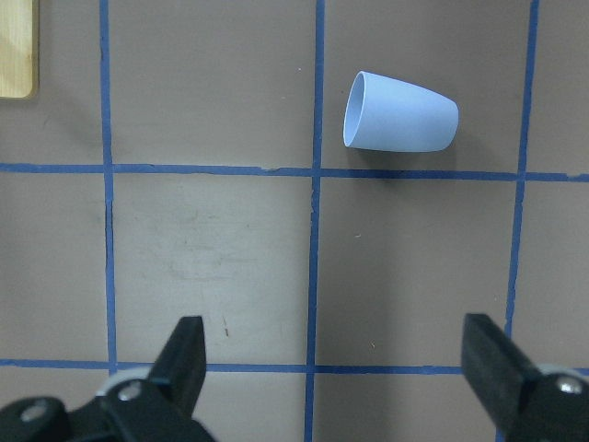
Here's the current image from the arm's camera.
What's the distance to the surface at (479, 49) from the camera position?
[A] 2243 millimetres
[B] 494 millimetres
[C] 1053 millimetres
[B] 494 millimetres
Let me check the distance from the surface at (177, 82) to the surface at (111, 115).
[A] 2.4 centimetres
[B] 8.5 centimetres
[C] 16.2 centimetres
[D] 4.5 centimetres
[B] 8.5 centimetres
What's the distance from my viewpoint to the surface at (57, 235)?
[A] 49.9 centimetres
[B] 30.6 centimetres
[A] 49.9 centimetres
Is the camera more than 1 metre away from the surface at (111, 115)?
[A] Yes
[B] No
[B] No
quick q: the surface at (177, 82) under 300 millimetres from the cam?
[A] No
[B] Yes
[A] No
